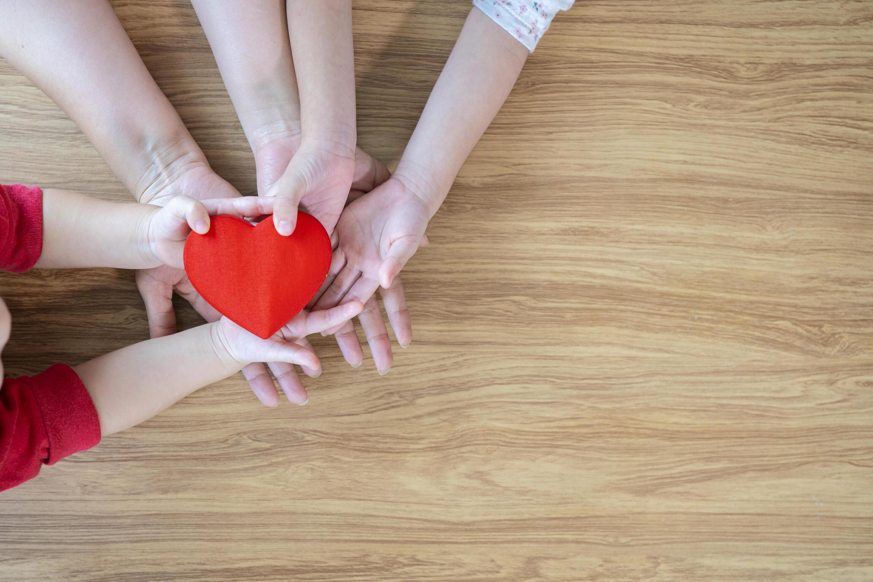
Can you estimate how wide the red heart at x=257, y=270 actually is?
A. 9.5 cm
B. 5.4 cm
A
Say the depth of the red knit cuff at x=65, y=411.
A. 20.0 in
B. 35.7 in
A
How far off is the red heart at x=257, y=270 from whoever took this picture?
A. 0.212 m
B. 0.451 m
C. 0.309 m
B
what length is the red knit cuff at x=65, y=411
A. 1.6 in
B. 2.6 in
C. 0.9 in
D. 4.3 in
B
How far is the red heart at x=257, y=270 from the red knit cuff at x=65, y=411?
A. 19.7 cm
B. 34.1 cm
A
